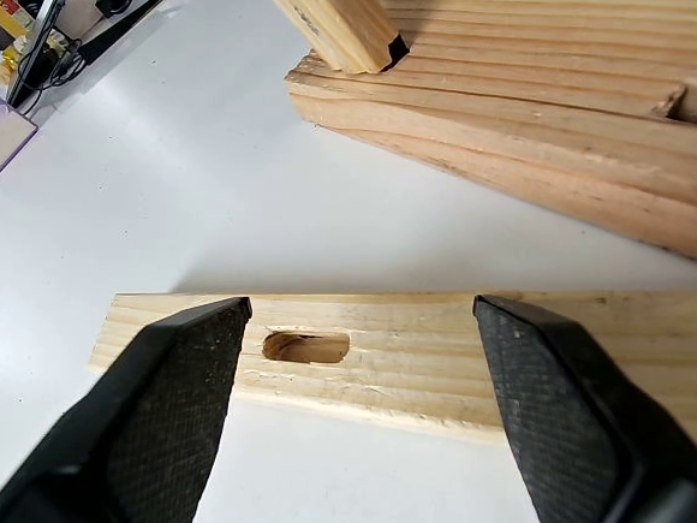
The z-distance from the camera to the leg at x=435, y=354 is 10.7 cm.
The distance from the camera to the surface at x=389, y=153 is 18.1 cm.
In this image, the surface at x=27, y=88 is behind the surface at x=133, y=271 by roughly 39.9 cm.
